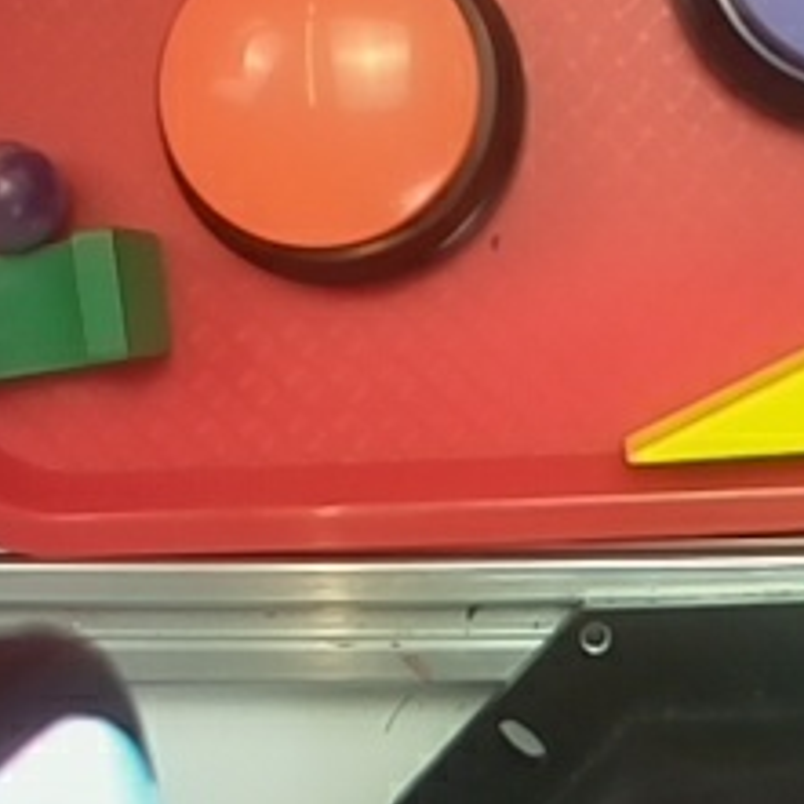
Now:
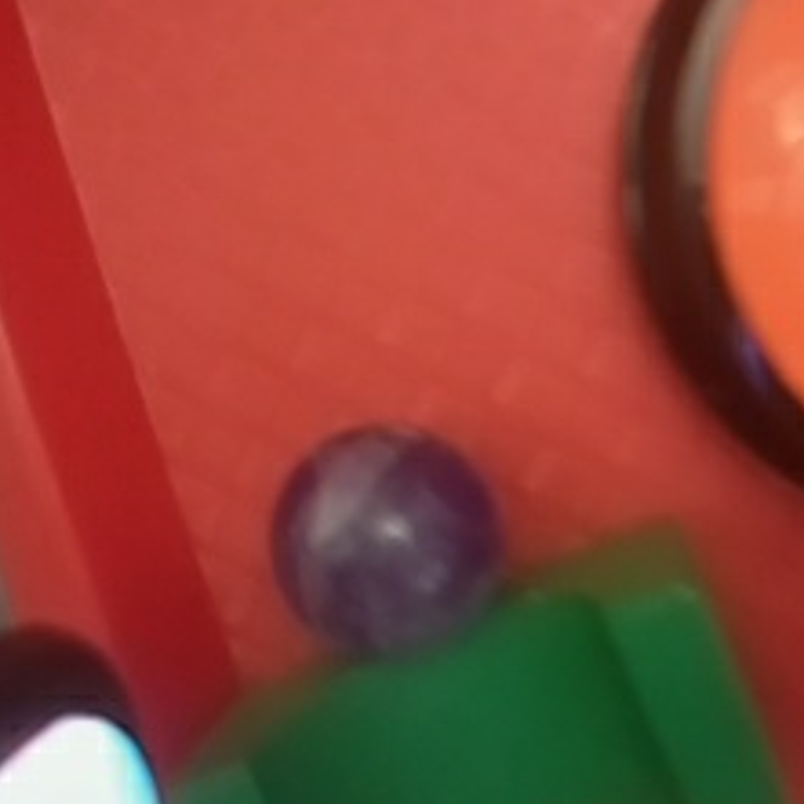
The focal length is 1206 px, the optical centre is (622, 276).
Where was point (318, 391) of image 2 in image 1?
[9, 131]
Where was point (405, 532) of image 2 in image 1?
[8, 189]
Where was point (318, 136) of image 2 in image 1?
[45, 9]
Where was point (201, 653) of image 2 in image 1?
out of view
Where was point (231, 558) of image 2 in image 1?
out of view
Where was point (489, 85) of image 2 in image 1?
[132, 5]
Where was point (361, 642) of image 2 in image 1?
out of view
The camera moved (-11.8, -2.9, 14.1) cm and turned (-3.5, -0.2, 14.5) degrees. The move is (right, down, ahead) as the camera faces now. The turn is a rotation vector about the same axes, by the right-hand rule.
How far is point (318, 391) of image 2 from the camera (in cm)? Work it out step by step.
Same point in image 1: (9, 131)
Lens distortion: too large to triangulate
Depth ≈ 14.8 cm
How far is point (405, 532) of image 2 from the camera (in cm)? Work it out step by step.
Same point in image 1: (8, 189)
Lens distortion: too large to triangulate
Depth ≈ 12.6 cm
